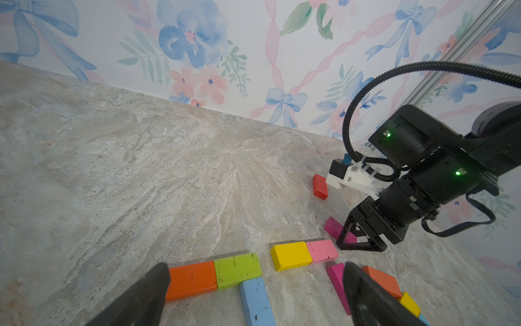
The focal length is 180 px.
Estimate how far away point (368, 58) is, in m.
0.545
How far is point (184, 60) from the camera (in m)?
0.428
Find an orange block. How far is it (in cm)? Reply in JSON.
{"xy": [192, 279], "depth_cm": 19.9}
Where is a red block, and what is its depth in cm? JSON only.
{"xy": [320, 186], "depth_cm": 40.8}
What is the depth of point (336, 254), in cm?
29.7
